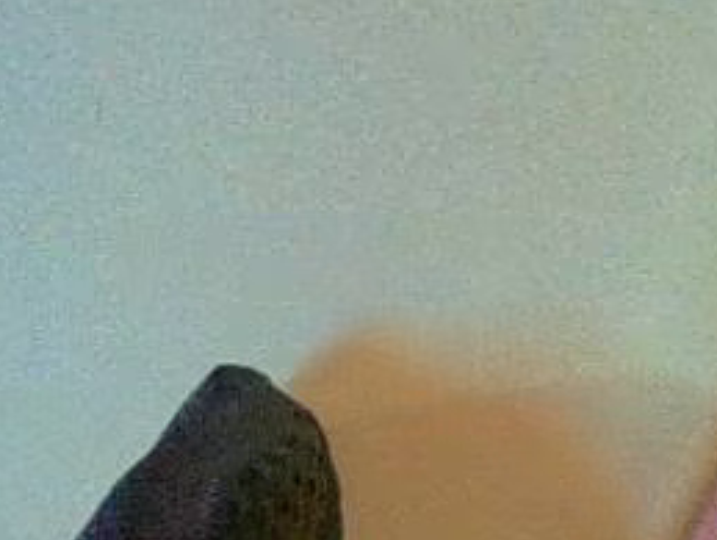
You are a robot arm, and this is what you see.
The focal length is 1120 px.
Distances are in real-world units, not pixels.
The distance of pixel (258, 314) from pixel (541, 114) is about 4 centimetres.
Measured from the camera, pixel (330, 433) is 11 centimetres away.
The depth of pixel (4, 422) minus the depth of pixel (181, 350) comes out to 2 centimetres.
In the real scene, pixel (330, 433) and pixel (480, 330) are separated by 2 centimetres, point to point.
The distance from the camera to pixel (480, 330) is 10 centimetres.
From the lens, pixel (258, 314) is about 12 centimetres away.
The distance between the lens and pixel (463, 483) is 10 centimetres.
